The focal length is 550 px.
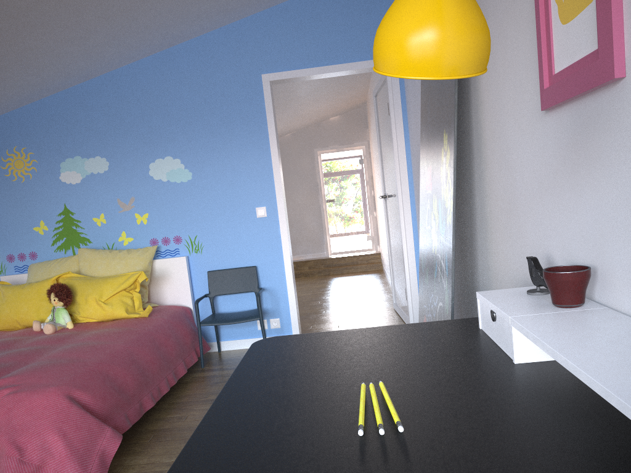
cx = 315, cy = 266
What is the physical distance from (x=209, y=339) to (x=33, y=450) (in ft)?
7.42

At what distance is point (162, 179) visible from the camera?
4331 millimetres

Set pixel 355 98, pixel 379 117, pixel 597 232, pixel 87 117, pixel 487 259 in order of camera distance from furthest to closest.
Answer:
pixel 355 98
pixel 379 117
pixel 87 117
pixel 487 259
pixel 597 232

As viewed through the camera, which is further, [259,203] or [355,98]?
[355,98]

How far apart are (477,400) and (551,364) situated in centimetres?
23

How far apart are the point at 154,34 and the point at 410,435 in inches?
150

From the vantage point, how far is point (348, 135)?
10.6 meters

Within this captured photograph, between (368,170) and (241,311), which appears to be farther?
(368,170)

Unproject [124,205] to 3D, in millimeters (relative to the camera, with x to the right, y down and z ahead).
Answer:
(-1533, -490, 4373)

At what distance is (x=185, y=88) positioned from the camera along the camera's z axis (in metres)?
4.23

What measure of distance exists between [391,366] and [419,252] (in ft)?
6.07

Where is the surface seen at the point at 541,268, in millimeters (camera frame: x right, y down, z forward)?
(535, 5, 1289)

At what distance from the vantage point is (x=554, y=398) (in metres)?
0.92

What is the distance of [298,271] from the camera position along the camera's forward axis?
34.0 feet

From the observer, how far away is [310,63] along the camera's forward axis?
415 centimetres

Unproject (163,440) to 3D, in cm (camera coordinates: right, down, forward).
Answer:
(-78, 89, 280)

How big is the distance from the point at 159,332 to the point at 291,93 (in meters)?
4.58

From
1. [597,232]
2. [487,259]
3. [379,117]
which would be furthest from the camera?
[379,117]

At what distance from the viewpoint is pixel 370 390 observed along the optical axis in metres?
1.06

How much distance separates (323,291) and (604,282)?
744 cm

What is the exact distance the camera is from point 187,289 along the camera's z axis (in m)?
4.34

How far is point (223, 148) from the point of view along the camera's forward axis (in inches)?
168

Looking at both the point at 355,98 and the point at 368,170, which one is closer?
the point at 355,98
